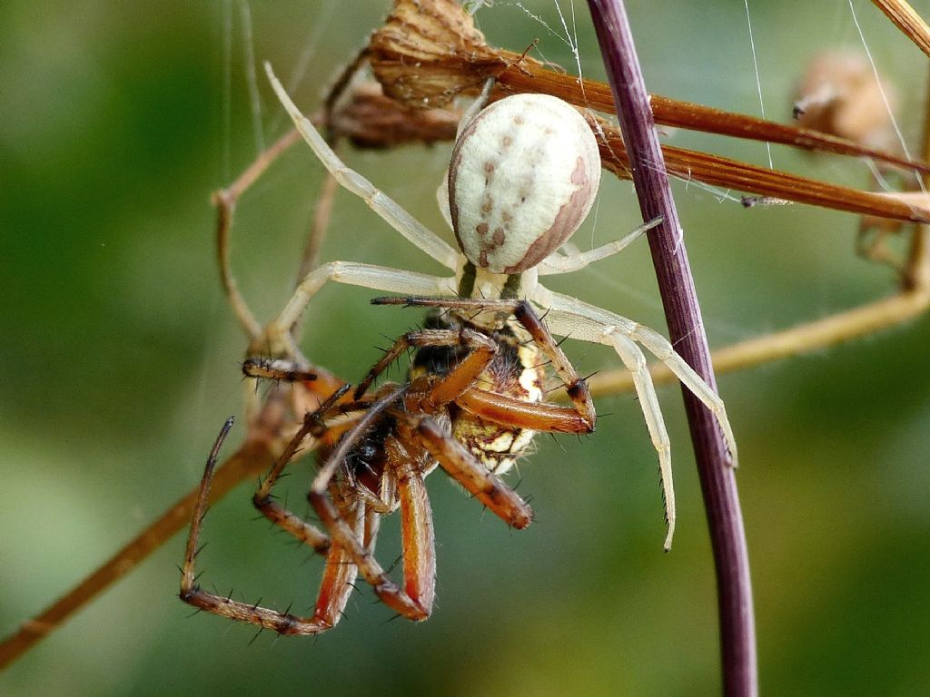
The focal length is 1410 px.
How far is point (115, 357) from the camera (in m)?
0.066
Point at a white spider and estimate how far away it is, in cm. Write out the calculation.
Position in the image: (510, 239)
Endpoints: (265, 68), (734, 439)
Size in pixels = sqrt((734 - 265)**2 + (439 - 68)**2) = 598 px
Physical size ~ 1.9 cm
Distance from the camera = focal length * physical size / size in pixels = 1410 * 1.9 / 598 = 4.5 cm
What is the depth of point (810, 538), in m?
0.067
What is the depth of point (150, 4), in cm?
6.2
